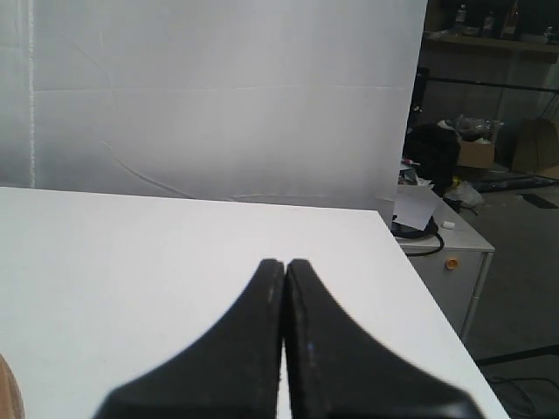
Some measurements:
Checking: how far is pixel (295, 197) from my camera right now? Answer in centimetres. 84.4 centimetres
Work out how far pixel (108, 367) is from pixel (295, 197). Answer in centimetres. 52.0 centimetres
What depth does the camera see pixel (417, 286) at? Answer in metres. 0.547 metres
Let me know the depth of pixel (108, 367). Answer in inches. 14.8 inches
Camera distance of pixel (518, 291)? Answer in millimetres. 1978 millimetres
